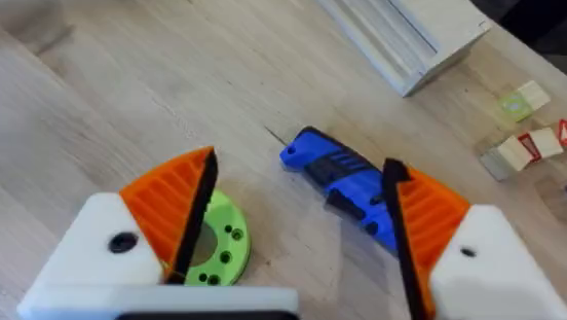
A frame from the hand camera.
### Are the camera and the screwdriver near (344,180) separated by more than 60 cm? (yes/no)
no

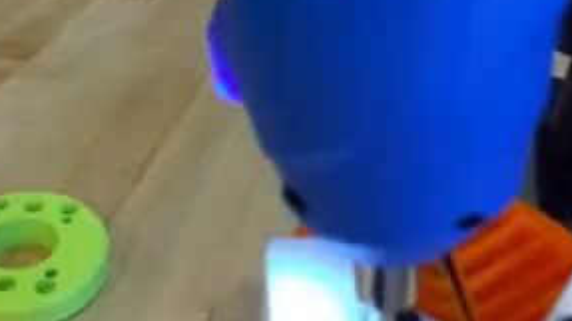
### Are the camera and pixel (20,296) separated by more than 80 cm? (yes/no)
no

